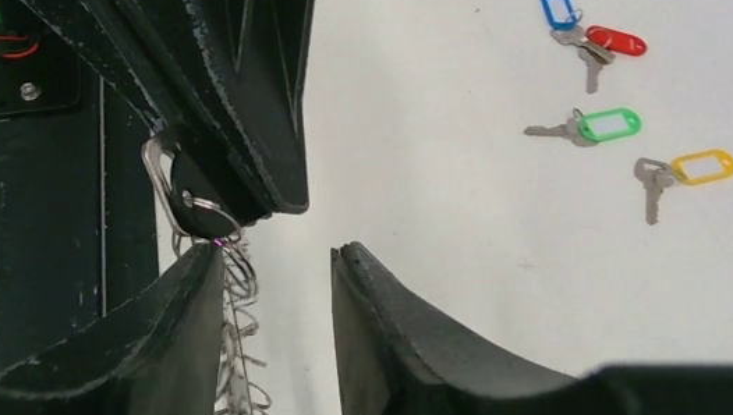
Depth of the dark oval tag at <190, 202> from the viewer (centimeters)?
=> approx. 13.3 centimeters
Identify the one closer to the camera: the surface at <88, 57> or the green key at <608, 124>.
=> the surface at <88, 57>
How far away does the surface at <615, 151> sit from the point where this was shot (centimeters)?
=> approx. 45.9 centimeters
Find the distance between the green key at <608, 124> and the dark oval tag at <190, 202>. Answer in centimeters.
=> approx. 40.2 centimeters
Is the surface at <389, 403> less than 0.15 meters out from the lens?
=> yes
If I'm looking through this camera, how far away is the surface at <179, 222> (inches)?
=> approx. 5.2 inches
